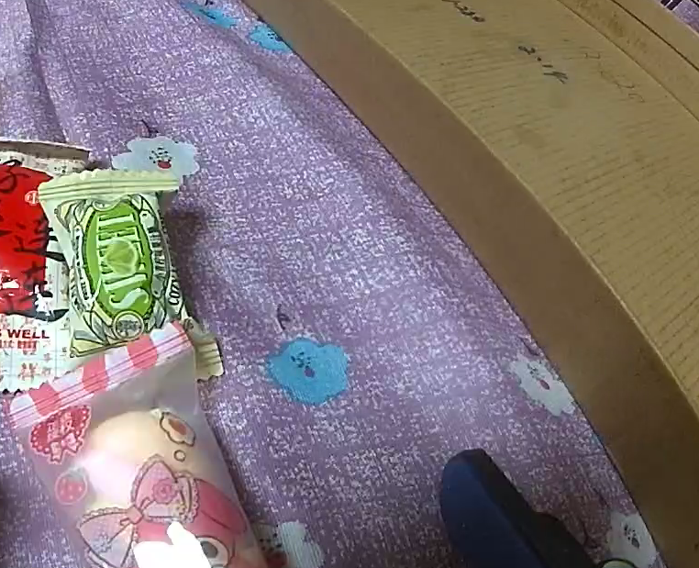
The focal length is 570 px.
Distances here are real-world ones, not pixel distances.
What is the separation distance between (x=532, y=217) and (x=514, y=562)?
76 mm

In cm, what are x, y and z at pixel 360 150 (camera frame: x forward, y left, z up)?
(17.3, -0.5, 4.1)

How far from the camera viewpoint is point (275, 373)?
125 mm

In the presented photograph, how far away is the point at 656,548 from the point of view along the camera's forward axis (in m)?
0.12

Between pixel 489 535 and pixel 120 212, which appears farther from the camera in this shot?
pixel 120 212

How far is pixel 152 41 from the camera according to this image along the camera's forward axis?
0.19 m

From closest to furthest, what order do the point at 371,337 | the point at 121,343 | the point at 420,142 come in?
the point at 121,343
the point at 371,337
the point at 420,142

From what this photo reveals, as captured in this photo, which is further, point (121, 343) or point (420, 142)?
point (420, 142)

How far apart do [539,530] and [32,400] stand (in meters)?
0.10

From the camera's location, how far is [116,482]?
88mm

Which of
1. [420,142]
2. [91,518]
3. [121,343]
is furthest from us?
[420,142]

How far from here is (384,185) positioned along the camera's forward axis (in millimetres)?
166

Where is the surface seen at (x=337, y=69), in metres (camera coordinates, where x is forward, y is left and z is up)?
(0.179, 0.002, 0.071)

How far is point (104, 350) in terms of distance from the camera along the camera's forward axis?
109 mm

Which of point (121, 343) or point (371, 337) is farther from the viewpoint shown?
point (371, 337)

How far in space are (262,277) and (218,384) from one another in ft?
0.10

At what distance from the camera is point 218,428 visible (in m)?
0.12

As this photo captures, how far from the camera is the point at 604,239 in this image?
173 millimetres

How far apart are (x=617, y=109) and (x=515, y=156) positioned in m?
0.09

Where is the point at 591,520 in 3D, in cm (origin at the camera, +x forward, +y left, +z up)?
(11.9, -6.1, -5.5)

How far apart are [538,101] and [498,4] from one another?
90mm

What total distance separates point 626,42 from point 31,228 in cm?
29.4

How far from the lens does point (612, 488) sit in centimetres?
12.5
